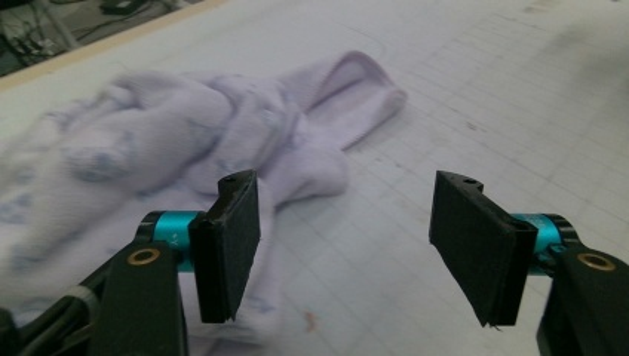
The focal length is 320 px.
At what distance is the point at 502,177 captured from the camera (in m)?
0.219

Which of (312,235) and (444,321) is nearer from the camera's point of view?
(444,321)

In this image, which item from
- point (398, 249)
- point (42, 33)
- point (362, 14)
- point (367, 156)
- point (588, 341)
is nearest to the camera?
point (588, 341)

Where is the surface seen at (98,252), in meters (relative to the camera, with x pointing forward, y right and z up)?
(0.144, -0.097, -0.034)

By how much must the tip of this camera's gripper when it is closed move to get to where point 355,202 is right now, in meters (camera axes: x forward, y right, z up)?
(0.097, 0.017, -0.010)

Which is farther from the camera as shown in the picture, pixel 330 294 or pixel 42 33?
pixel 42 33

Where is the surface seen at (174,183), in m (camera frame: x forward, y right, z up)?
(0.170, -0.073, -0.003)

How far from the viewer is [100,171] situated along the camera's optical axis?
0.475 feet

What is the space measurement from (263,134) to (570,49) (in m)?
0.341

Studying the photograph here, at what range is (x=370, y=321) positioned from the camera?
0.533ft

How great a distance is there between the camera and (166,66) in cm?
32.2

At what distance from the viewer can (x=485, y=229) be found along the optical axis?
77 millimetres

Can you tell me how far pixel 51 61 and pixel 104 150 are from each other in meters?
0.289

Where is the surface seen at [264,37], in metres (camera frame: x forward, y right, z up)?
(0.355, -0.053, 0.154)

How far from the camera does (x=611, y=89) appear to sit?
0.277 m

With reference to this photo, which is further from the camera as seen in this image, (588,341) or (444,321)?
(444,321)

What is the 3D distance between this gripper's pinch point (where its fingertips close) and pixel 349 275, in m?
0.082

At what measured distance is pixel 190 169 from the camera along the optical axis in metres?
0.170

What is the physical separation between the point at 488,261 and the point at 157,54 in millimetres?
367

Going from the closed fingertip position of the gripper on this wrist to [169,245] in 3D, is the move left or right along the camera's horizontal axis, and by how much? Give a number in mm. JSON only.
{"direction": "left", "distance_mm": 42}

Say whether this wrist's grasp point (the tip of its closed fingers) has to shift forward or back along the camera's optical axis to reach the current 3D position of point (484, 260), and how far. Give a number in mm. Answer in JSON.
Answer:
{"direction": "back", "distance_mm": 36}

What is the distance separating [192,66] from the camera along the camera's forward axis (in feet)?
1.052

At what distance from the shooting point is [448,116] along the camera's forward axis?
262mm

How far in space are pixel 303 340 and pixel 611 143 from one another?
26.3cm

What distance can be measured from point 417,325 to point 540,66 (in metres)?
0.288

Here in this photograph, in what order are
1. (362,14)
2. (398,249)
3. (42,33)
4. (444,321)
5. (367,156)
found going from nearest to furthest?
(444,321) < (398,249) < (367,156) < (362,14) < (42,33)

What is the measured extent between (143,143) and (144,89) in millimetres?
31
